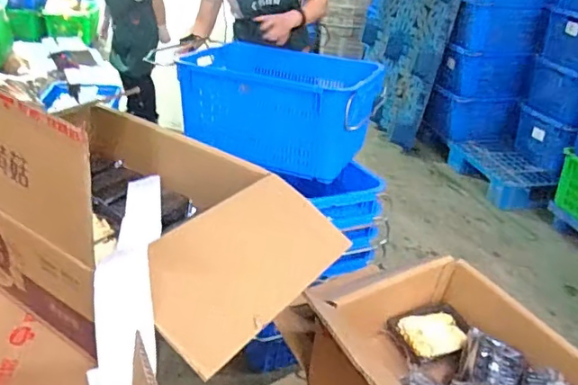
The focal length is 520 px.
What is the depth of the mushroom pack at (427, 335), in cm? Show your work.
Opposite edges: (386, 328), (469, 328)
Actual size ≈ 18.6 cm
Apparent size = 469 − 386 = 83 px
Distance from the camera = focal length × actual size ÷ apparent size = 520 × 18.6 ÷ 83 = 116.5 cm
